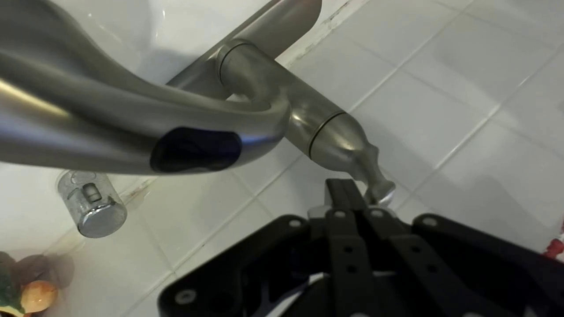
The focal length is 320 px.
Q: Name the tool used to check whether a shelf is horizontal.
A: A spirit level
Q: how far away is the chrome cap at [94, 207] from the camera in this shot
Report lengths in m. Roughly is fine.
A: 0.29
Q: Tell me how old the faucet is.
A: Can't tell from the photo.
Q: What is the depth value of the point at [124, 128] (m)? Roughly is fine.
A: 0.10
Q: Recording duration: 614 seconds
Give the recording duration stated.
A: 614 seconds
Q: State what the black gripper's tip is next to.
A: It is next to the narrow end of the metal faucet's handle.
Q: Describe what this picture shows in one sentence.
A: A black gripper reaches toward a brushed-metal faucet mounted in front of white tiles, with a small clear and silver cylinder and some colourful objects near the edges.
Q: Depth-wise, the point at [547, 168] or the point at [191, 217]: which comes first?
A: point at [547, 168]
